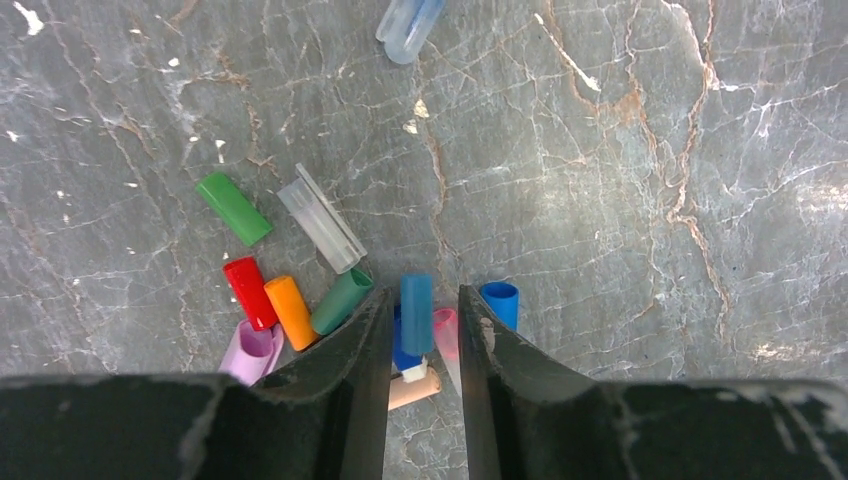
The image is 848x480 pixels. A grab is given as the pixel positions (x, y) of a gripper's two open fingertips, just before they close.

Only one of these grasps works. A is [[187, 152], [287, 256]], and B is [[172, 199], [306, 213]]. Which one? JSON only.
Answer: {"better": "A", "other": "slips"}

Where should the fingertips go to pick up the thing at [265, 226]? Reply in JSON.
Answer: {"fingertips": [[196, 164], [279, 246]]}

